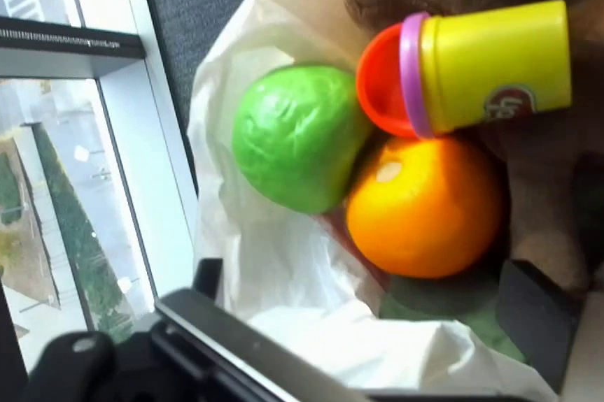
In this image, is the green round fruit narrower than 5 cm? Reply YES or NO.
NO.

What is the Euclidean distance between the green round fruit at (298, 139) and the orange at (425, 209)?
The direct distance between the green round fruit and the orange works out to 6.9 cm.

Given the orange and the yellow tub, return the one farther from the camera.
As for the orange and the yellow tub, the farther away is the orange.

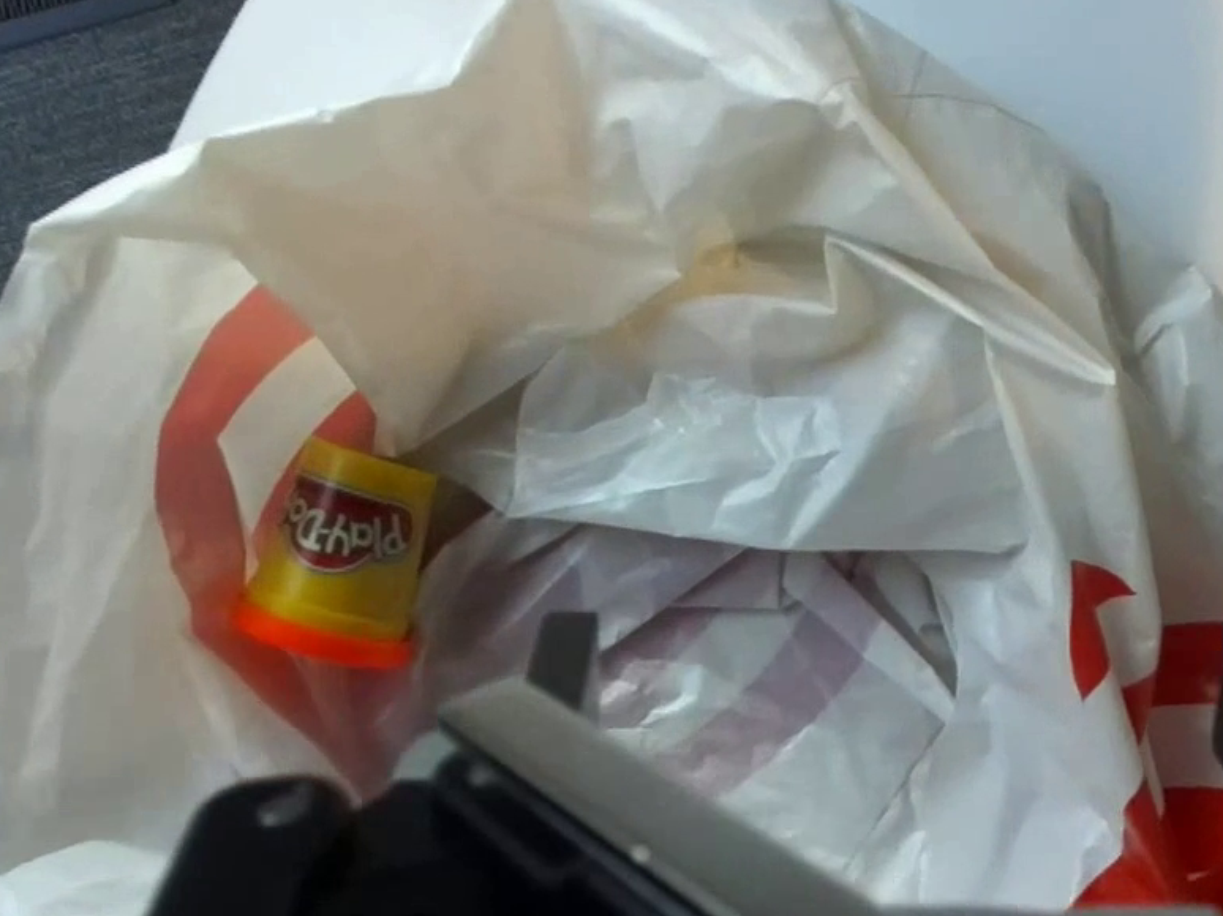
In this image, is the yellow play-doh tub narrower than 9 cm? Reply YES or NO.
YES.

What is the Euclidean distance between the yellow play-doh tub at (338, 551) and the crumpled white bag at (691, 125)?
The direct distance between the yellow play-doh tub and the crumpled white bag works out to 14.6 cm.

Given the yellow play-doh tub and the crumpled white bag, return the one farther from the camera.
As for the yellow play-doh tub and the crumpled white bag, the farther away is the yellow play-doh tub.

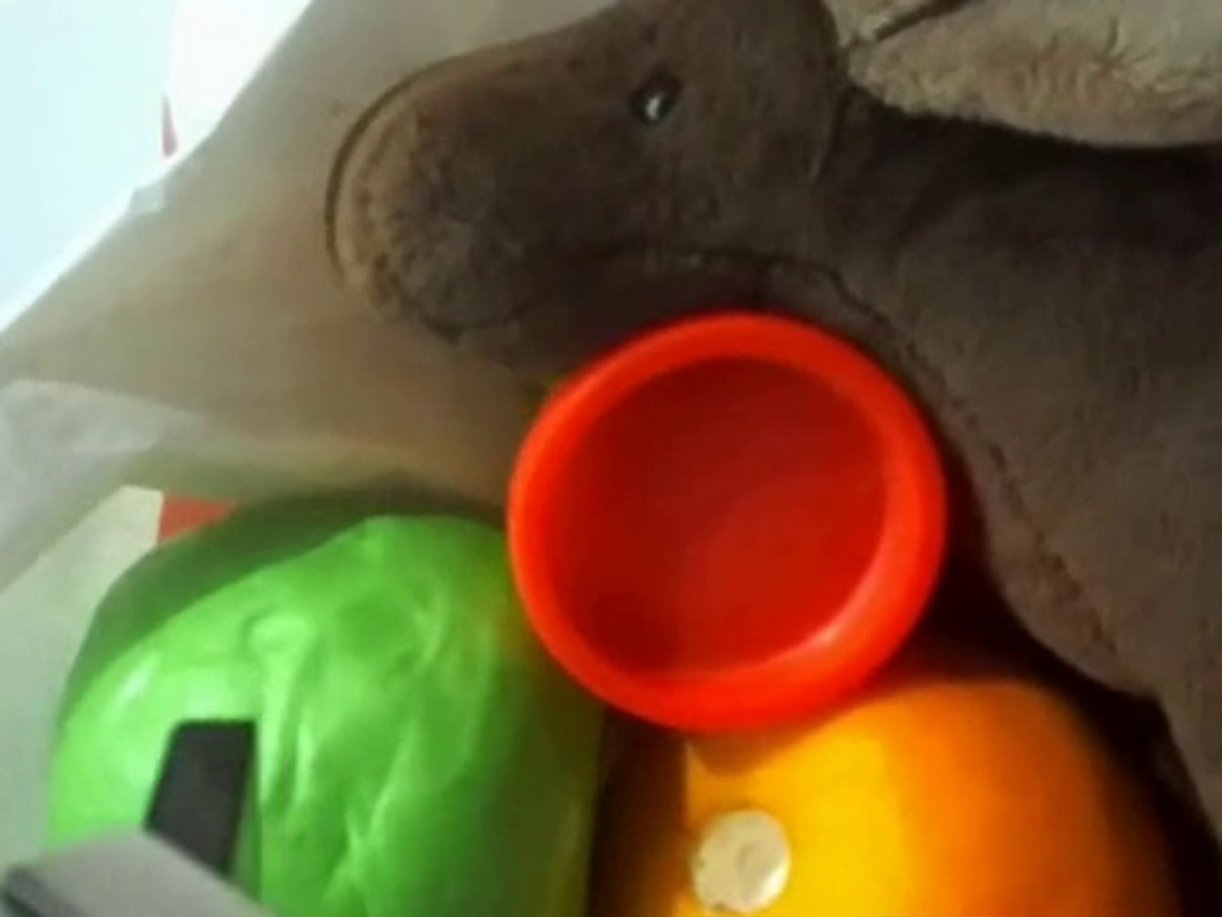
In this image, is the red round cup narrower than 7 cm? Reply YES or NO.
YES.

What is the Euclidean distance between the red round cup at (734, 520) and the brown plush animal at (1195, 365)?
The direct distance between the red round cup and the brown plush animal works out to 5.3 cm.

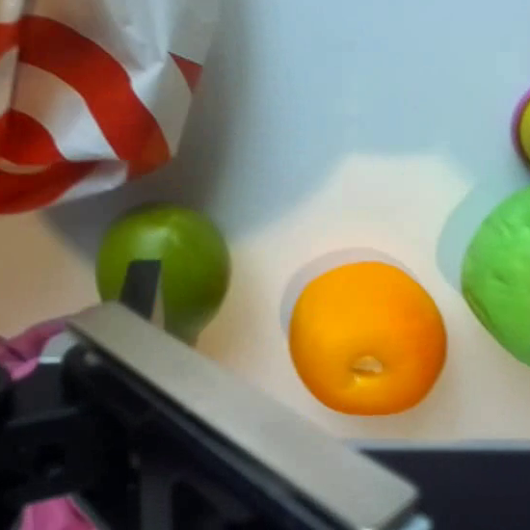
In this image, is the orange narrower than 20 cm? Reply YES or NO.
YES.

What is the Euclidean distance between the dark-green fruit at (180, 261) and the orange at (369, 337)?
The direct distance between the dark-green fruit and the orange works out to 9.4 cm.

